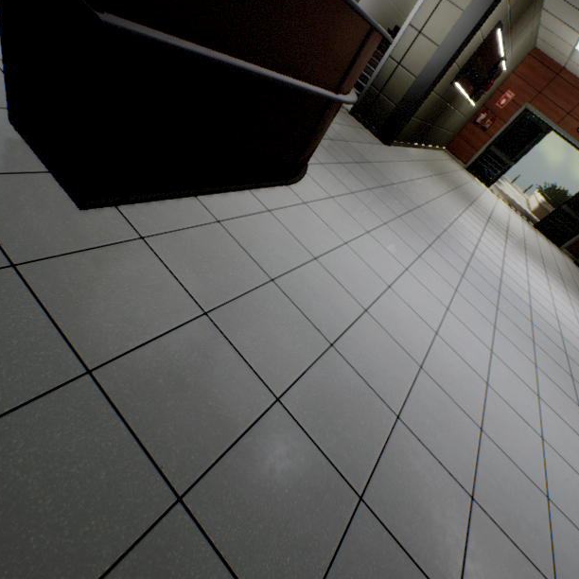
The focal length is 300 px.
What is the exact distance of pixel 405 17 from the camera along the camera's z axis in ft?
29.2

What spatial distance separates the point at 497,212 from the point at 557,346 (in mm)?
5651

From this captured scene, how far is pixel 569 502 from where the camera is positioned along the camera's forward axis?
1.84 meters

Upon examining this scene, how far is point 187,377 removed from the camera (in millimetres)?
1162

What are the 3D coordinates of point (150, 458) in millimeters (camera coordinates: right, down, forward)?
(-433, 528, 944)

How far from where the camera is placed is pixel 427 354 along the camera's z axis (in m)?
2.09

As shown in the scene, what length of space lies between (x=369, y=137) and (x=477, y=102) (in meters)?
5.72

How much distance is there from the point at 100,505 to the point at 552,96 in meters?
13.0

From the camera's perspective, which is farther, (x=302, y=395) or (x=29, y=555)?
(x=302, y=395)

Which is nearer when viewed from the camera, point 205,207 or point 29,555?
point 29,555

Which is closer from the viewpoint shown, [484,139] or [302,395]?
[302,395]

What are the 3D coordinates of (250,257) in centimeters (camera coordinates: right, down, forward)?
(-23, -19, 179)

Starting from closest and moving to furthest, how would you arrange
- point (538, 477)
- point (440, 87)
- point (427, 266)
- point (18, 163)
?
point (18, 163) < point (538, 477) < point (427, 266) < point (440, 87)

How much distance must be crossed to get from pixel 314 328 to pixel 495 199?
34.8 feet

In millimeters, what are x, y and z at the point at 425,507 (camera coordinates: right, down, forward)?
(595, 957, 1319)

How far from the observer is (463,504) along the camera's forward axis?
1431mm

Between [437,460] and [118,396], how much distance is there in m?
1.51

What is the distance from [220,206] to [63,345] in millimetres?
1234

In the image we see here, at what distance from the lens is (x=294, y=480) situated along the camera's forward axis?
1.12 metres

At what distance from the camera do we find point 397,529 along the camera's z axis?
1.20 metres

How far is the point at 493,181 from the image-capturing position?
10400 millimetres

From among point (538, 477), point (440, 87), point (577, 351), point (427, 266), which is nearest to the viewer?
point (538, 477)

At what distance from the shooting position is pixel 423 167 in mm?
6614
